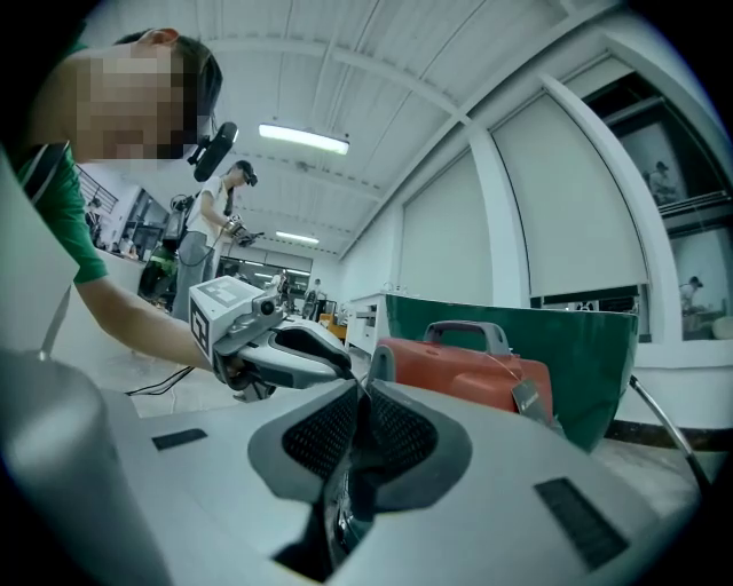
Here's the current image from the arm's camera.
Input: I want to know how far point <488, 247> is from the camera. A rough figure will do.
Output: Maybe 4 ft.
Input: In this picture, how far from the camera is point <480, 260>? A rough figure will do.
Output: 5 ft, roughly.
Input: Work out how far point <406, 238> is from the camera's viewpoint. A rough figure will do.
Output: 9 ft or so.
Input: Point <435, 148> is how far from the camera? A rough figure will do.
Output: Approximately 6 ft.
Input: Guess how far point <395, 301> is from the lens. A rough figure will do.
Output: I'd estimate 3 ft.
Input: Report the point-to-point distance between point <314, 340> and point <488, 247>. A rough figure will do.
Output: approx 5 ft
